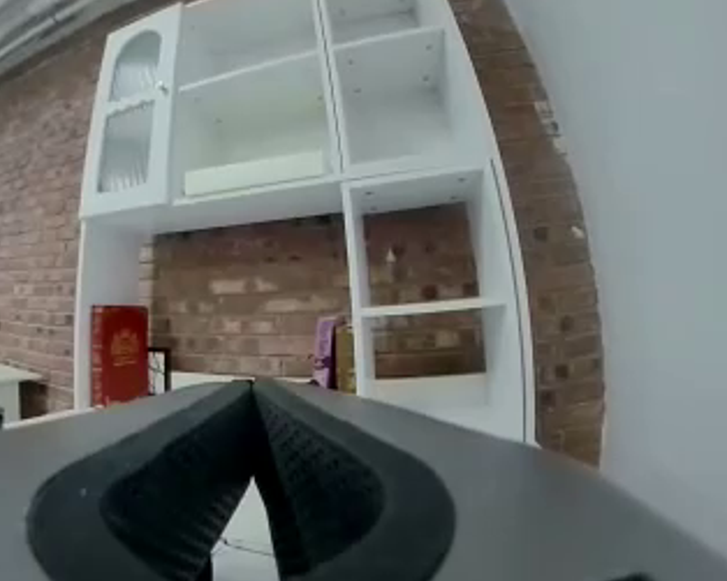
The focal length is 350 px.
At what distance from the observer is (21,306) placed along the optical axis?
1.106 m

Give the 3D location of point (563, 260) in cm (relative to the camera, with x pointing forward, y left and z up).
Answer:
(97.4, -55.5, 6.3)

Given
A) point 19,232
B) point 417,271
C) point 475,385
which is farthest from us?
point 19,232

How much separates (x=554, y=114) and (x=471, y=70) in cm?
46.7

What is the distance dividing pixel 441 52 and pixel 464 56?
0.119 m

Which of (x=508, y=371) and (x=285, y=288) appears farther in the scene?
(x=285, y=288)

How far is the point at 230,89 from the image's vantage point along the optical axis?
76.5 centimetres

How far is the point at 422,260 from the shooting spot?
0.979 meters

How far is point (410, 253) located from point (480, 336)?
0.284 meters

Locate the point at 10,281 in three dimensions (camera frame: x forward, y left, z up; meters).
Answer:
(1.122, 1.615, -0.053)

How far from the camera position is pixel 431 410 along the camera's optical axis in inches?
34.05

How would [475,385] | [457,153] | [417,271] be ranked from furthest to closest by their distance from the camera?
1. [417,271]
2. [475,385]
3. [457,153]

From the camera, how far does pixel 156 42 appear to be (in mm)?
721

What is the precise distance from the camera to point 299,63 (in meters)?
0.725

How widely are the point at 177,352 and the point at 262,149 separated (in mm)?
705

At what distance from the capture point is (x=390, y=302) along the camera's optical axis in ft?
3.222

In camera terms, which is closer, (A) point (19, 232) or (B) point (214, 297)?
(B) point (214, 297)

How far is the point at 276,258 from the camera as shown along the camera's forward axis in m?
1.009

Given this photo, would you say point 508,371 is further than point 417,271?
No

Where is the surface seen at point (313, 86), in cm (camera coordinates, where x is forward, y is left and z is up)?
(82.8, 10.9, 53.8)

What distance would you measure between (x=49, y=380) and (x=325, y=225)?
1283mm

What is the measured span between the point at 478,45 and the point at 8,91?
104.60 inches

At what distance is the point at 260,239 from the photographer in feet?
3.329
